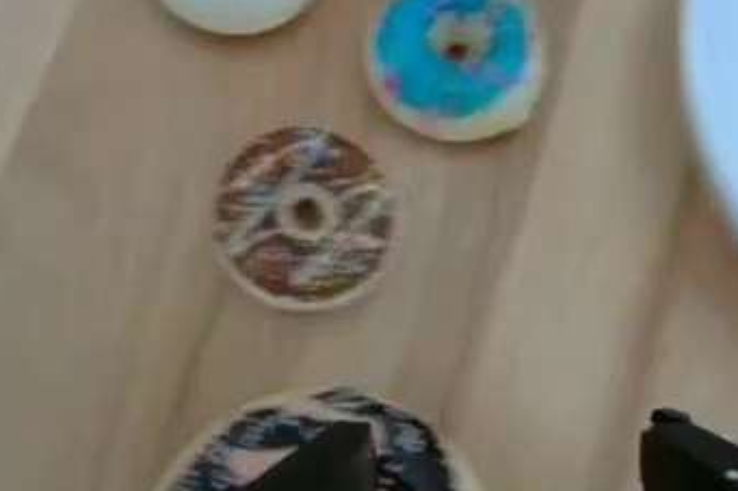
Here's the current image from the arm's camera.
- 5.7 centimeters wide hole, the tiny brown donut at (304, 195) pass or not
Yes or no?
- yes
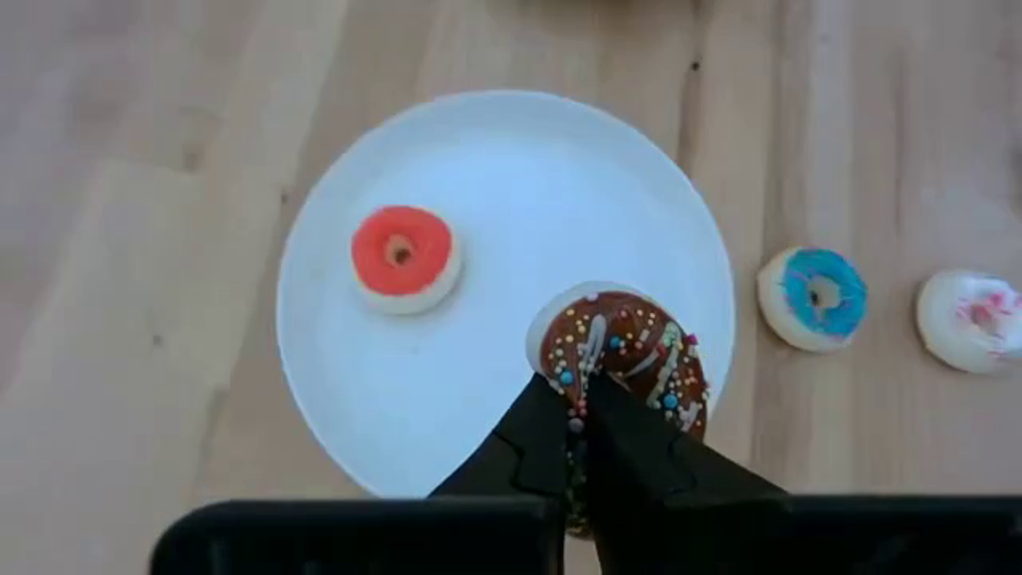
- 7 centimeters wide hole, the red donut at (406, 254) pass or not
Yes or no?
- yes
